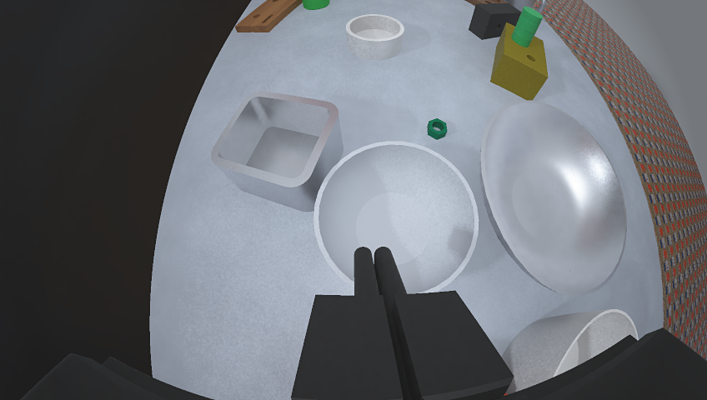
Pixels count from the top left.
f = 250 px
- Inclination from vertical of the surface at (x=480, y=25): 0°
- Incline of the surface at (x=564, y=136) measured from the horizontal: 57°
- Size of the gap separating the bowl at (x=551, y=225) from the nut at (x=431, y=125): 1.5 inches
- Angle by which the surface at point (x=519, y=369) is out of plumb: 4°
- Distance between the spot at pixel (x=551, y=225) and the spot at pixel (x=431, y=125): 5.5 inches
